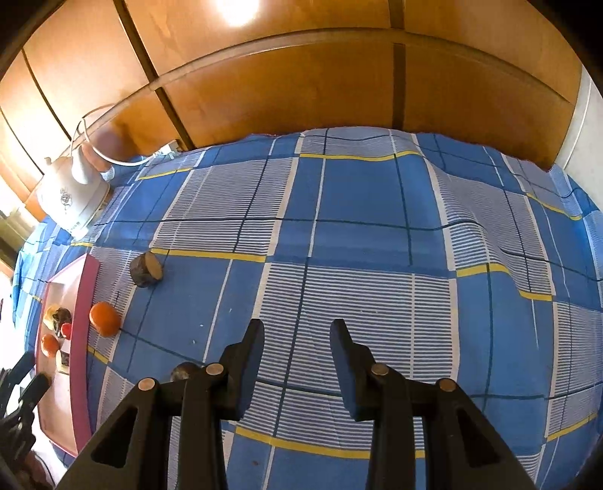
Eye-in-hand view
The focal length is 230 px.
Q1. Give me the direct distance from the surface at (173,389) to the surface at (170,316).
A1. 16.6 cm

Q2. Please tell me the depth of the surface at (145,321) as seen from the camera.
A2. 21.1 cm

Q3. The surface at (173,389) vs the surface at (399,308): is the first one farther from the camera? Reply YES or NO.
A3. NO

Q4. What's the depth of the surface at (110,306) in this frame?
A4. 20.1 cm

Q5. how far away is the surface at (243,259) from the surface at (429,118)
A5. 34.8 cm

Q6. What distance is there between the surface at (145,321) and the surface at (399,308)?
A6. 25.6 cm

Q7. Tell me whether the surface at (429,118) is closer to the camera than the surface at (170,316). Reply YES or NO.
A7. NO

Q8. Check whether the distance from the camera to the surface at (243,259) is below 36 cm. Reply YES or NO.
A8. YES

